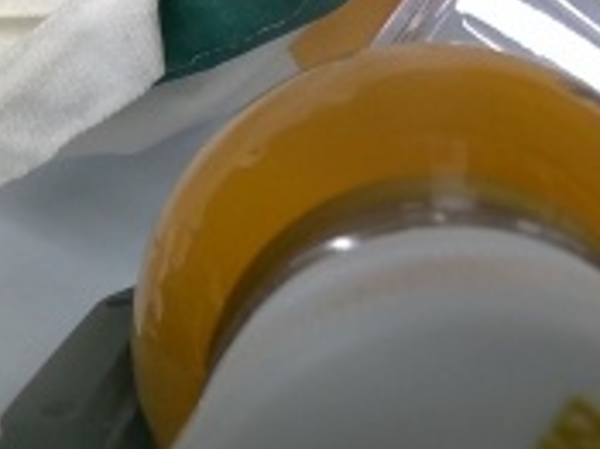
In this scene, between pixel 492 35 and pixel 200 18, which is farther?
pixel 492 35

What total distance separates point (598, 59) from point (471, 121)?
0.190 metres

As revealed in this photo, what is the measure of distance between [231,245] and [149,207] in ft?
0.648

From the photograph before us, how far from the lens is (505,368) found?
0.167 feet

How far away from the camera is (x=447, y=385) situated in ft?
0.167

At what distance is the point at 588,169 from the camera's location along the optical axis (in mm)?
75

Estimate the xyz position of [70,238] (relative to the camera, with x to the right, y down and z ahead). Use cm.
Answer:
(-8.3, 0.6, 27.5)

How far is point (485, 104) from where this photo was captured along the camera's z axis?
0.076 metres

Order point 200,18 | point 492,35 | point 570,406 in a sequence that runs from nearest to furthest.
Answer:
point 570,406 → point 200,18 → point 492,35

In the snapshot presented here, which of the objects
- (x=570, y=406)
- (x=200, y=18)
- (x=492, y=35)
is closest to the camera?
(x=570, y=406)

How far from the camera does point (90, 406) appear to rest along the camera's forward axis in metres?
0.079

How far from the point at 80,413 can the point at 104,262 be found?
20.2 centimetres

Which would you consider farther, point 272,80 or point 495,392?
point 272,80

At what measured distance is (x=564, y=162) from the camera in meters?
0.075

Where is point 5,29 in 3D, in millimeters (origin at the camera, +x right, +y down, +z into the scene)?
(-77, -51, 203)

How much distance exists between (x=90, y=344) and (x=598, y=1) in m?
0.210

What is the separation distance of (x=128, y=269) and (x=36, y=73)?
0.121 metres

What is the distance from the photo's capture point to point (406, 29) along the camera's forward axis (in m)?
0.247

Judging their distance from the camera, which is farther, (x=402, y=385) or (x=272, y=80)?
(x=272, y=80)

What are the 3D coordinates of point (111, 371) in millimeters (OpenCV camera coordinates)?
(-22, 17, 86)

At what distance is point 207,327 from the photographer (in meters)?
0.079

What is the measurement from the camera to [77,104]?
0.169 meters
